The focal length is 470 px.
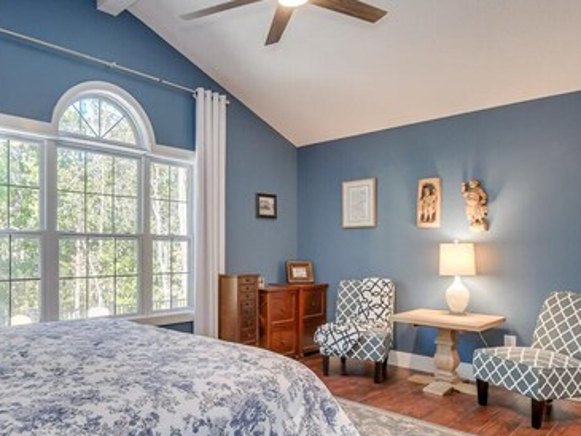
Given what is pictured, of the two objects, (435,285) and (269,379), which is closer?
(269,379)

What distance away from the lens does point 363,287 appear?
506 cm

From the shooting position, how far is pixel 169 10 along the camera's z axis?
405 centimetres

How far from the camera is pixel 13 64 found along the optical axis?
10.5 ft

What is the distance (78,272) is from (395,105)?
132 inches

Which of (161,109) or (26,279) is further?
(161,109)

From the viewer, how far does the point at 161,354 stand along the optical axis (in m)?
1.75

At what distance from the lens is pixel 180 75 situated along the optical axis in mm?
4522

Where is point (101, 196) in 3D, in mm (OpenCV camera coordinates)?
(-1617, -185, 3805)

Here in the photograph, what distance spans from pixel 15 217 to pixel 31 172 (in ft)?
1.22

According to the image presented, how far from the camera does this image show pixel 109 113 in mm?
3921

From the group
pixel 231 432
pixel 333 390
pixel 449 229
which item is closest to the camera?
pixel 231 432

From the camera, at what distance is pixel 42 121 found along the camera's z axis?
334cm

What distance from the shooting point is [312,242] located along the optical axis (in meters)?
5.74

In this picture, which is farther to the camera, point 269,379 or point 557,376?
point 557,376

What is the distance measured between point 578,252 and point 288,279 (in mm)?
2649

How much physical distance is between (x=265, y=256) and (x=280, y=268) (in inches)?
12.4

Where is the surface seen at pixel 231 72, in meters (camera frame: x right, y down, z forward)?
(-0.61, -1.46, 4.74)

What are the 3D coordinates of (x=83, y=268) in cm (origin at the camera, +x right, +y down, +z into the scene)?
(-171, 41, 364)

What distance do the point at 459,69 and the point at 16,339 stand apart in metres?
3.89

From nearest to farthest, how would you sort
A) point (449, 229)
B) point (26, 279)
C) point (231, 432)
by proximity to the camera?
point (231, 432) → point (26, 279) → point (449, 229)

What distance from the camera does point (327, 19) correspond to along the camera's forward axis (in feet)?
12.7

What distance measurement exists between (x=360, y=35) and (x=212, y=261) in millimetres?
2336
